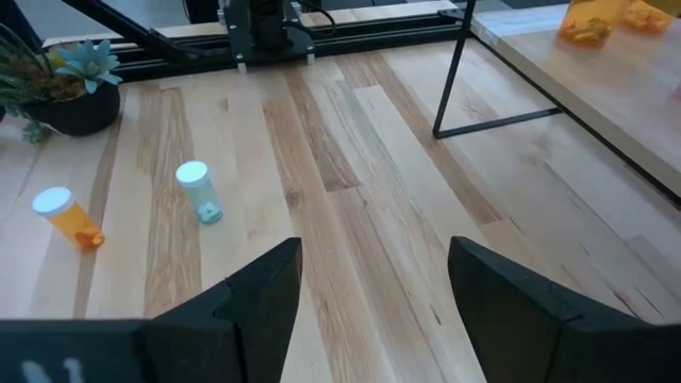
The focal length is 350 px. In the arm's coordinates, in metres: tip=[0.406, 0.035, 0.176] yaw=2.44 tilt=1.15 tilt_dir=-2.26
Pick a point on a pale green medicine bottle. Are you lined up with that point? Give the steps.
Pale green medicine bottle: pixel (193, 177)
Going straight down, the gripper lands: below the picture
Error right in the picture ≈ -0.143 m
Error up in the picture ≈ 0.151 m
Picture right, in the arm's axes = (cos(yaw), sin(yaw)) = (cos(2.44), sin(2.44)) = (-0.764, 0.645)
Picture up, in the arm's axes = (-sin(yaw), cos(yaw)) = (-0.645, -0.764)
Move = error right × picture right + error up × picture up = -0.143 × (-0.764, 0.645) + 0.151 × (-0.645, -0.764) = (0.012, -0.208) m
Target = tip + move = (0.406, 0.035) + (0.012, -0.208) = (0.418, -0.173) m
Length of the move = √(0.012² + (-0.208)²) = 0.208 m
Lined up (within 0.02 m)? 0.208 ≥ 0.02, so no
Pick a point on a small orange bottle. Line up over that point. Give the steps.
Small orange bottle: pixel (55, 205)
Going straight down, the gripper lands: below the picture
Error right in the picture ≈ -0.242 m
Error up in the picture ≈ 0.118 m
Picture right, in the arm's axes = (cos(yaw), sin(yaw)) = (cos(2.44), sin(2.44)) = (-0.764, 0.645)
Picture up, in the arm's axes = (-sin(yaw), cos(yaw)) = (-0.645, -0.764)
Move = error right × picture right + error up × picture up = -0.242 × (-0.764, 0.645) + 0.118 × (-0.645, -0.764) = (0.109, -0.246) m
Target = tip + move = (0.406, 0.035) + (0.109, -0.246) = (0.515, -0.211) m
Length of the move = √(0.109² + (-0.246)²) = 0.269 m
Lined up already (within 0.02 m)? 0.269 ≥ 0.02, so no
